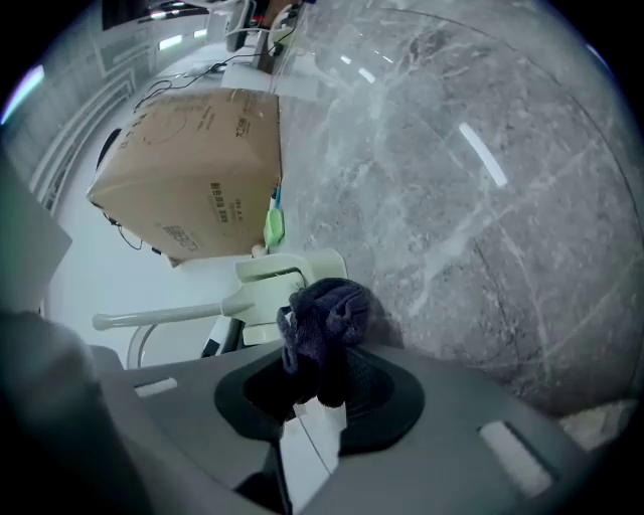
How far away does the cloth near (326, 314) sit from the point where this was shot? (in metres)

0.097 m.

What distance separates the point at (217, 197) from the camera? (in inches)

16.0 in.

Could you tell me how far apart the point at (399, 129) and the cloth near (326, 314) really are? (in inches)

5.3 in.

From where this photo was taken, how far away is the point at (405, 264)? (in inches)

3.6 in.

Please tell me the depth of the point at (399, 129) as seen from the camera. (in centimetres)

7.7 cm.

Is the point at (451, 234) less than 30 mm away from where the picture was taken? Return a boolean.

False

